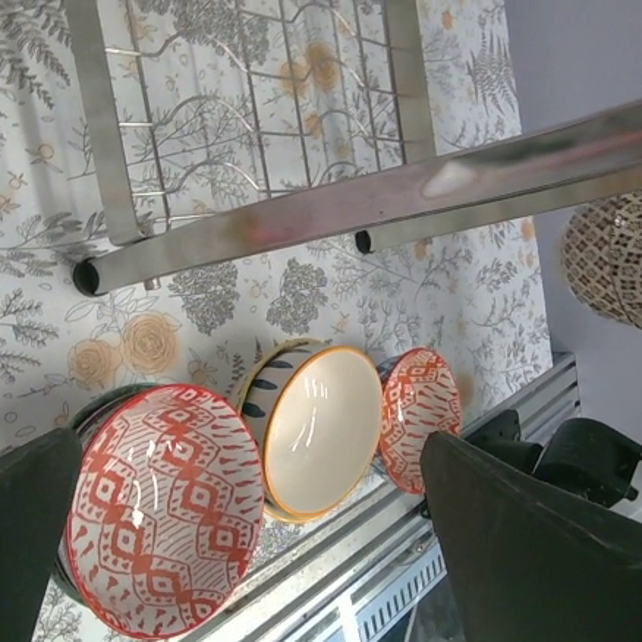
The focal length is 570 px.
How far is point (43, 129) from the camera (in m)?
0.321
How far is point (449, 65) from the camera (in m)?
0.614
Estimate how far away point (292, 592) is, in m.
0.445
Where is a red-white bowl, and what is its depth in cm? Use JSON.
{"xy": [167, 504], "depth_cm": 32.1}
